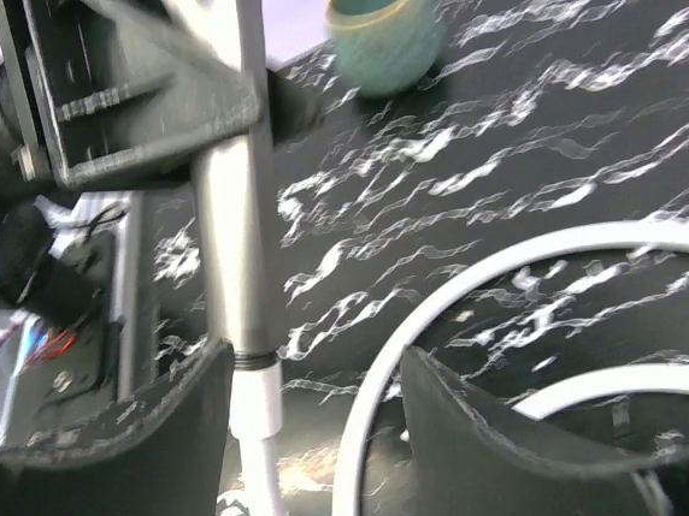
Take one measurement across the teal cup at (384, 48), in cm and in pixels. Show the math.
Physical size ~ 10.2 cm
Edge pixels: (333, 48), (441, 48)
Size in pixels = 441 - 333 = 108 px
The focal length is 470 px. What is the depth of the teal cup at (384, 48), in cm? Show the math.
Distance = focal length * physical size / size in pixels = 470 * 10.2 / 108 = 44.4 cm
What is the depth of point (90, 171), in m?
0.160
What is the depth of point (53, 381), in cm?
43.5
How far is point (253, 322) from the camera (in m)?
0.169
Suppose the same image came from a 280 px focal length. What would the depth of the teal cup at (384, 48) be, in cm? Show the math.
Distance = focal length * physical size / size in pixels = 280 * 10.2 / 108 = 26.4 cm
